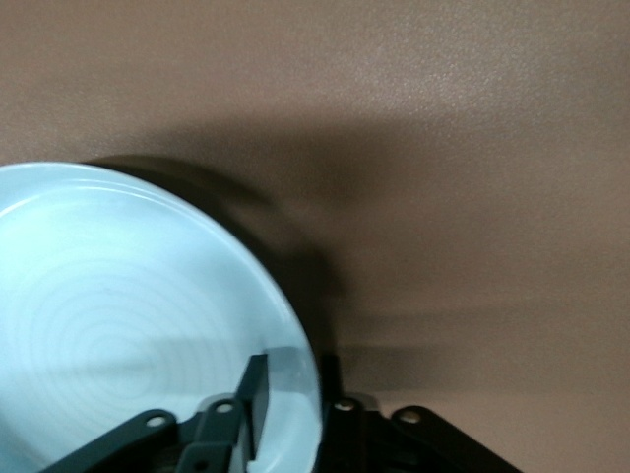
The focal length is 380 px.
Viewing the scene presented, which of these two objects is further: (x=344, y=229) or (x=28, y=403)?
(x=28, y=403)

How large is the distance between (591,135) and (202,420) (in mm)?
152

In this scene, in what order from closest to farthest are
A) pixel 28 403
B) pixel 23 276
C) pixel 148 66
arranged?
1. pixel 148 66
2. pixel 23 276
3. pixel 28 403

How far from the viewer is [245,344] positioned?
6.05 inches

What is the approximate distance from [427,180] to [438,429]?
0.08 m

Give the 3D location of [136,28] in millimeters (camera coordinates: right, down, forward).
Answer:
(-63, -73, 132)

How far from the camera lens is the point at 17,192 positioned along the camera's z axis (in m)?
0.14

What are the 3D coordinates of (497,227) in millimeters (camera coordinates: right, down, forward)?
(64, -4, 135)

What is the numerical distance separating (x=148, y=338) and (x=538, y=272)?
0.514 feet

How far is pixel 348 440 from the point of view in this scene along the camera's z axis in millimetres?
94

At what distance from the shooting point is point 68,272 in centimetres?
15.5

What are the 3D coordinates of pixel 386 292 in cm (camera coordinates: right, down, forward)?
(2.6, 2.1, 14.7)

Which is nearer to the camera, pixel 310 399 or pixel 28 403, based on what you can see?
pixel 310 399

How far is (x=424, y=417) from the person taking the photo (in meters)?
0.11

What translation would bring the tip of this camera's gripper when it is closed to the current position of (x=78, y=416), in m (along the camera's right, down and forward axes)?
(-0.102, 0.024, 0.014)

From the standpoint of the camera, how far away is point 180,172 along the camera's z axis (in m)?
0.14

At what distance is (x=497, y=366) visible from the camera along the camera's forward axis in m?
0.15

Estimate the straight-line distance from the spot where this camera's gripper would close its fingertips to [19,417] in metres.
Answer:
0.14

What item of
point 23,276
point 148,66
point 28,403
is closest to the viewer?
point 148,66

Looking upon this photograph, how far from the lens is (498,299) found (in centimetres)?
14.2

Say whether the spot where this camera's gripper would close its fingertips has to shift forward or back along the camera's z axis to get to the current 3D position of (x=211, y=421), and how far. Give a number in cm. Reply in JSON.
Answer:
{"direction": "back", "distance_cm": 5.3}

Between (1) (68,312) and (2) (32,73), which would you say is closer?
(2) (32,73)

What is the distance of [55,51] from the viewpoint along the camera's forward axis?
0.450ft

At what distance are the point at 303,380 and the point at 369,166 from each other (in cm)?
8.6

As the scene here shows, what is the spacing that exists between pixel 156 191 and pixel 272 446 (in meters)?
0.11

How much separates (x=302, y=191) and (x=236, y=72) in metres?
0.05

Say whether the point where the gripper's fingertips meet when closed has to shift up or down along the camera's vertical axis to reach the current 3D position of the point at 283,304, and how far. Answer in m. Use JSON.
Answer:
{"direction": "up", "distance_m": 0.034}
